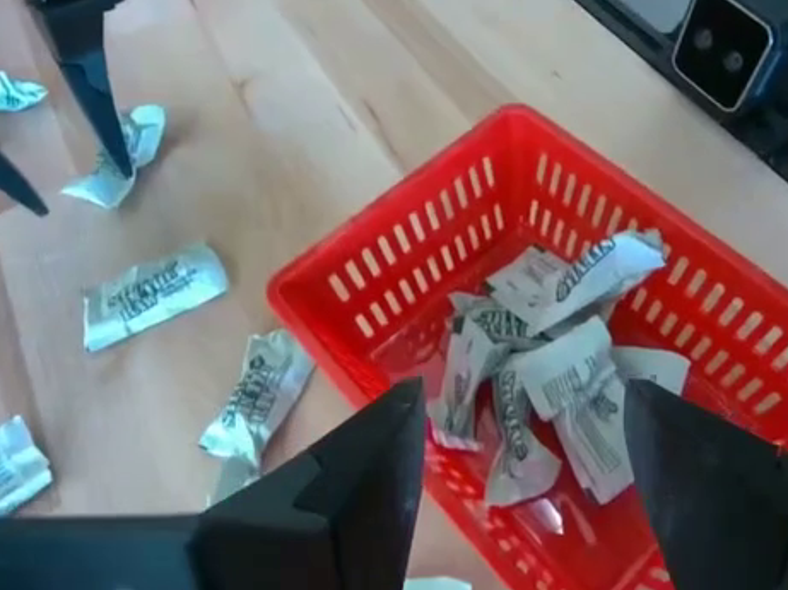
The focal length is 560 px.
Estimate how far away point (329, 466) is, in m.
0.070
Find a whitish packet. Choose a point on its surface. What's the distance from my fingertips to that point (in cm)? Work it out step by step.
Where the fingertips would meet: at (528, 402), depth ≈ 11.0 cm
Whitish packet: at (170, 284), depth ≈ 23.4 cm
Forward = object depth - fingertip depth = 23.4 - 11.0 = 12.4 cm
Right of the fingertips ≈ -14.1 cm
Down from the fingertips ≈ -2.8 cm
Total distance = √(forward² + right² + down²) = √(12.4² + (-14.1)² + (-2.8)²) = 19.0 cm
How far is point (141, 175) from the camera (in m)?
0.270
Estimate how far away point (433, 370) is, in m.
0.212
